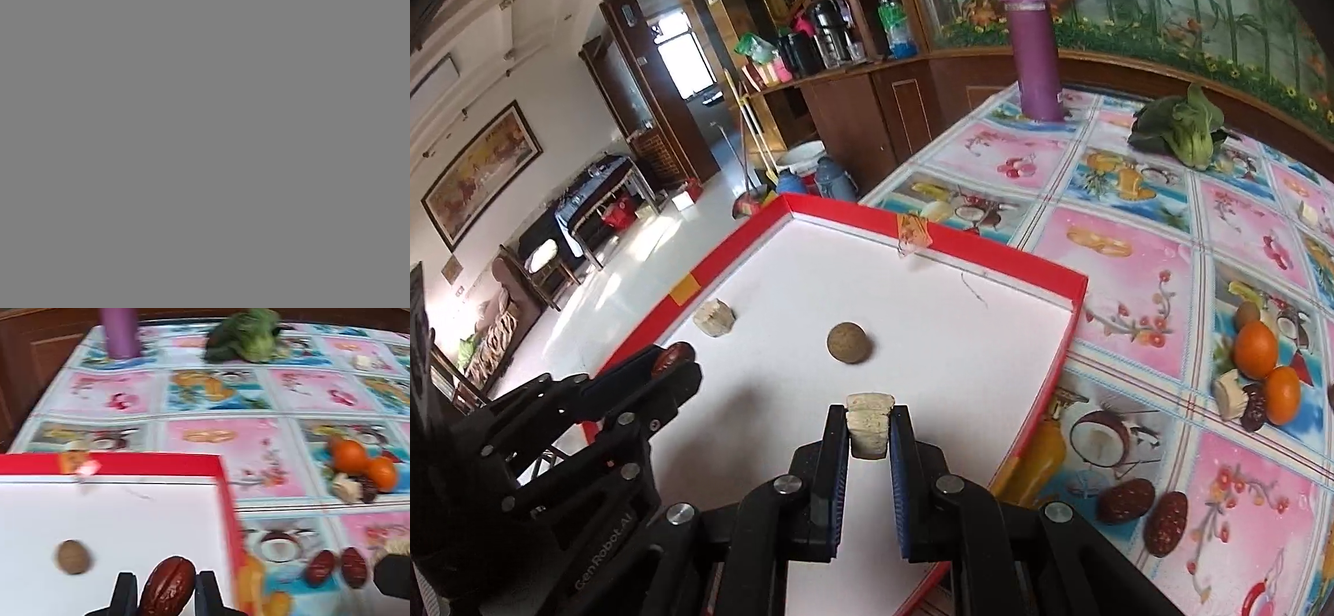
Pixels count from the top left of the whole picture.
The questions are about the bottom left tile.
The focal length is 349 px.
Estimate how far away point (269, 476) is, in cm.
30.2
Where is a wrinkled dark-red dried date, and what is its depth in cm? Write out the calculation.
Position in the image: (165, 598)
Edge pixels: (144, 586), (182, 611)
Size in the image = sqrt((182 - 144)**2 + (611 - 586)**2) = 45 px
Actual size ~ 1.6 cm
Distance from the camera = focal length * actual size / size in the image = 349 * 1.6 / 45 = 12.4 cm
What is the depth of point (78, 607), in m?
0.206
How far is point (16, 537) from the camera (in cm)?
25.0
